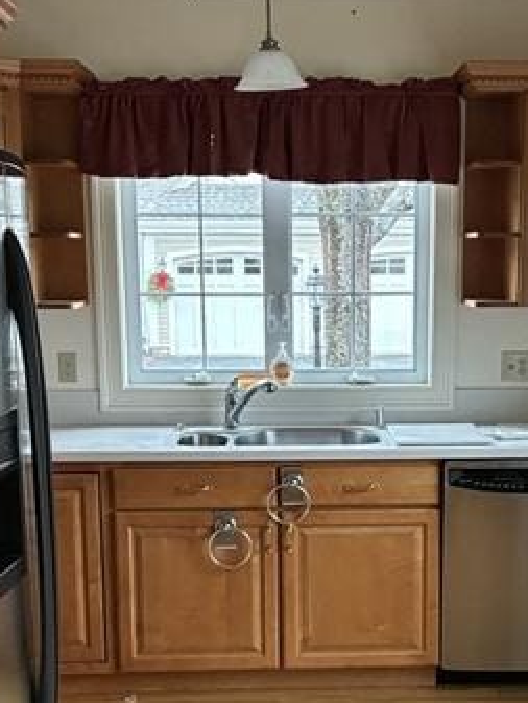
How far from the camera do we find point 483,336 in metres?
4.75

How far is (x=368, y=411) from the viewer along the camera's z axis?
4.74 m

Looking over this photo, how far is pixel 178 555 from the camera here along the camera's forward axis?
4.14 m

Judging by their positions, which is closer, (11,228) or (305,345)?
(11,228)

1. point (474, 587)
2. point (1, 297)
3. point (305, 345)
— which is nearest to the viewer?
point (1, 297)

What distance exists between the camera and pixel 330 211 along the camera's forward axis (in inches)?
189

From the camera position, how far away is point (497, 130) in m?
4.65

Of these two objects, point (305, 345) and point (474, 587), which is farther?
point (305, 345)

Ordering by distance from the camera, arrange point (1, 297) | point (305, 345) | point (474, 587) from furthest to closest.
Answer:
point (305, 345)
point (474, 587)
point (1, 297)

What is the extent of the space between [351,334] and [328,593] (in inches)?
45.1

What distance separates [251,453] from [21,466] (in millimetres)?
1375

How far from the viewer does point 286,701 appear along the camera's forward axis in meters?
4.12

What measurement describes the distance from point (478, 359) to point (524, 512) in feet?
2.90

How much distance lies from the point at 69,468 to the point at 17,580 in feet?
4.25

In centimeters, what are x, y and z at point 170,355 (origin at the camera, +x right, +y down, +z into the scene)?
(-37, 2, 484)

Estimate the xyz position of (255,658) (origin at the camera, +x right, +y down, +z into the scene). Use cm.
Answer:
(-3, 108, 416)

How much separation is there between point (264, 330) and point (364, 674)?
143 centimetres

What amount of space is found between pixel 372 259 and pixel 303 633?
1.53 m

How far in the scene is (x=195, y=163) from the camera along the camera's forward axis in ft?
15.1

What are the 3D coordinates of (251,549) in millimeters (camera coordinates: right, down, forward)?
(-45, 686, 4124)

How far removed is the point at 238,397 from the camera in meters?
4.69

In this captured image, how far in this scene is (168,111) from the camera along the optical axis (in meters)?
4.58
